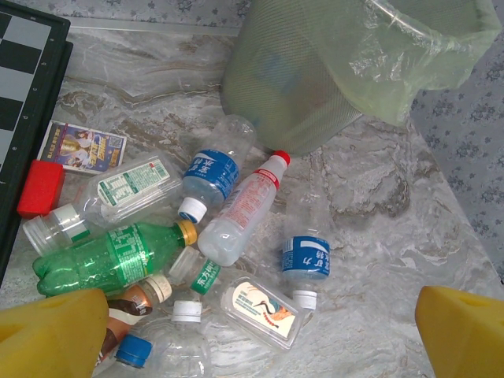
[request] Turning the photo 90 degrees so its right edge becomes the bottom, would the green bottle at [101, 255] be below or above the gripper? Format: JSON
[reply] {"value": "above"}
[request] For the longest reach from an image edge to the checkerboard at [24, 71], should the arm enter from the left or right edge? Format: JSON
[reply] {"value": "right"}
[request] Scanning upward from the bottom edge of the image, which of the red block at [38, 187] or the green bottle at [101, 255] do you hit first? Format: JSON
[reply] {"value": "the green bottle"}
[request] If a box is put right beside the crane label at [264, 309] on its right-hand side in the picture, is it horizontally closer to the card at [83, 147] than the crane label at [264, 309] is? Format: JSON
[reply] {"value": "no"}
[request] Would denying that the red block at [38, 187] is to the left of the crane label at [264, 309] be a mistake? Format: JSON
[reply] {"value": "yes"}
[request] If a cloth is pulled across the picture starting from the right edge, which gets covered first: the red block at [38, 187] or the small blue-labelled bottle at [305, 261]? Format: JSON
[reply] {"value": "the small blue-labelled bottle"}
